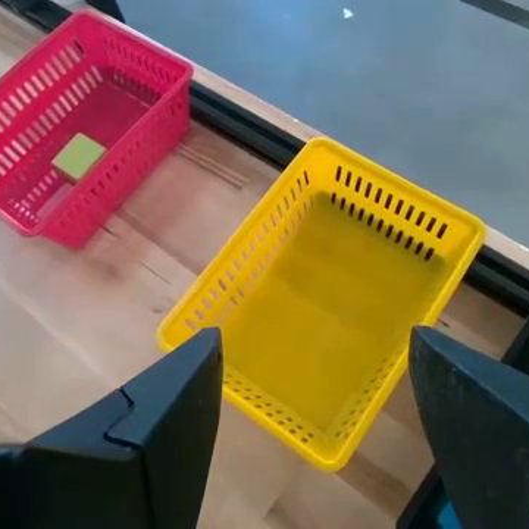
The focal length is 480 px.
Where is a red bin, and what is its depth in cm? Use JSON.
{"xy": [62, 135], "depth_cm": 36.4}
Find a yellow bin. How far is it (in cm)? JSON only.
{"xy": [322, 318], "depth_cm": 30.1}
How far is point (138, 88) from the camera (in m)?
0.37
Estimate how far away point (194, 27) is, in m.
1.45
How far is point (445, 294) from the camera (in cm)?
24.4
